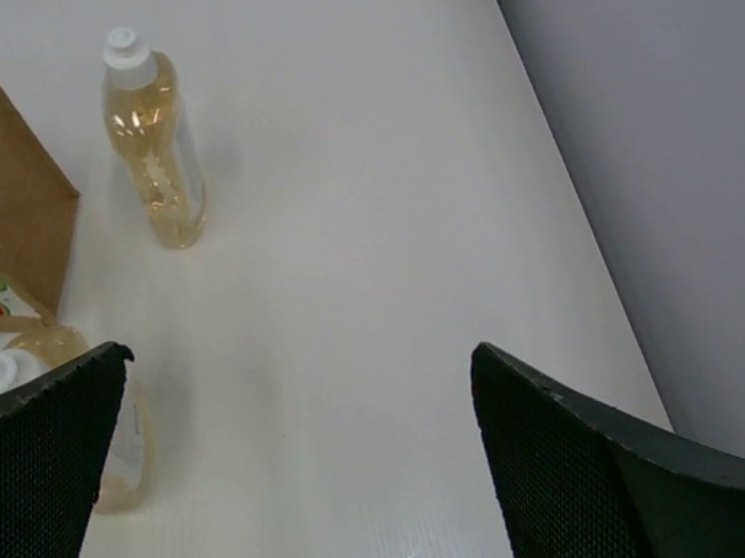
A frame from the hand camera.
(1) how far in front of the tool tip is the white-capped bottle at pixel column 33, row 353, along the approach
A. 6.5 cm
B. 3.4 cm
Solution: A
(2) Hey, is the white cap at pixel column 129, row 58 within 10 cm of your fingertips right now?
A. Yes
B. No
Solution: B
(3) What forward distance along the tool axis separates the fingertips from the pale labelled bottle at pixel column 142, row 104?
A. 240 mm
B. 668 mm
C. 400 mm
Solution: A
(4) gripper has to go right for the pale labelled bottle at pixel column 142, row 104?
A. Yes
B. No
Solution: B
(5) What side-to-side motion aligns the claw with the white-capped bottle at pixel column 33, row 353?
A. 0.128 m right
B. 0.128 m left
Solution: B
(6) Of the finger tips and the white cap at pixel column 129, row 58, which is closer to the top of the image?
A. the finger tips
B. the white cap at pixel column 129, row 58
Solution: B
